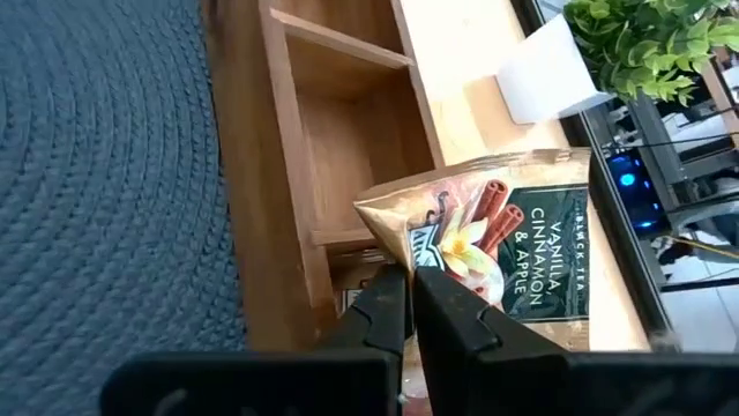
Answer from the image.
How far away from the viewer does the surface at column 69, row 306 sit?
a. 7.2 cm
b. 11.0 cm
b.
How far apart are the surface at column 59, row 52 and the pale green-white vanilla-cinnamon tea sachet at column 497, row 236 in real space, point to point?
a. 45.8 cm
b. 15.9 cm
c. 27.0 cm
b.
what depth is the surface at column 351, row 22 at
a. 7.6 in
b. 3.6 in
a.
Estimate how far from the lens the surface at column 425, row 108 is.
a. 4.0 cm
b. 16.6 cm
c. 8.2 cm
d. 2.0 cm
b.
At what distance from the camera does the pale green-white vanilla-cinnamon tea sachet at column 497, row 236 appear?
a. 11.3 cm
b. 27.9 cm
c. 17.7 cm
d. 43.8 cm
a.
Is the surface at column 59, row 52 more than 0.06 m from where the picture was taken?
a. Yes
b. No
a.
